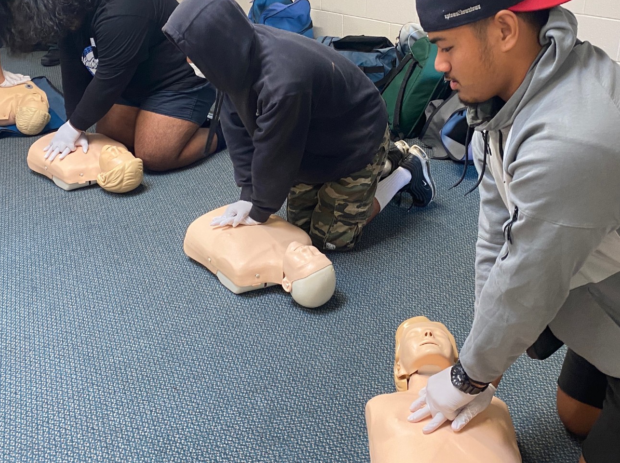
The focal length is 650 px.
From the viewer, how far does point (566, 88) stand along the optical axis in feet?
3.07

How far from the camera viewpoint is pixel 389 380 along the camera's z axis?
1.69 meters

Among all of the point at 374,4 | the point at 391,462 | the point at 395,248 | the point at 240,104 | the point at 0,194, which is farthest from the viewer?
the point at 374,4

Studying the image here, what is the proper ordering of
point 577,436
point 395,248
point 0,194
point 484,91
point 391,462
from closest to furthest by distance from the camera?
point 484,91, point 391,462, point 577,436, point 395,248, point 0,194

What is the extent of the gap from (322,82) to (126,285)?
0.89 m

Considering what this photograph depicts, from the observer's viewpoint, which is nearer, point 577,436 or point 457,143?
point 577,436

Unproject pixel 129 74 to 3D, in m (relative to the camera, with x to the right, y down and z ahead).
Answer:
(-0.71, -0.62, 2.56)

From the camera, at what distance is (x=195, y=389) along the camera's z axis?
1681 mm

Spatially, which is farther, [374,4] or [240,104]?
[374,4]

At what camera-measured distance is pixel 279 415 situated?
5.24ft

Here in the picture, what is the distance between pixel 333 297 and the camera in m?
2.01

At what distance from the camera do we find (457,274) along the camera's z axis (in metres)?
2.09

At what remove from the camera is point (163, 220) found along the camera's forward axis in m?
2.45

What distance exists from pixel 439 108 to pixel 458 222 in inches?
27.9

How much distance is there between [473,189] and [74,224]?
4.83 feet

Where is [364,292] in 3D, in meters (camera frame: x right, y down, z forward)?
(0.17, 0.19, 2.03)

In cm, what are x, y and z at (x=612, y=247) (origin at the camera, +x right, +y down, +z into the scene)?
(48, 3, 103)

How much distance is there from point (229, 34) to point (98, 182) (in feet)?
3.63

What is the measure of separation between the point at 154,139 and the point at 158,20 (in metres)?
0.48

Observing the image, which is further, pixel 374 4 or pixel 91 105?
pixel 374 4

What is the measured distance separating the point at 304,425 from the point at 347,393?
15 centimetres

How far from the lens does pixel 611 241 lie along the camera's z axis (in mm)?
1023

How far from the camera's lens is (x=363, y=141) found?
2.09 meters
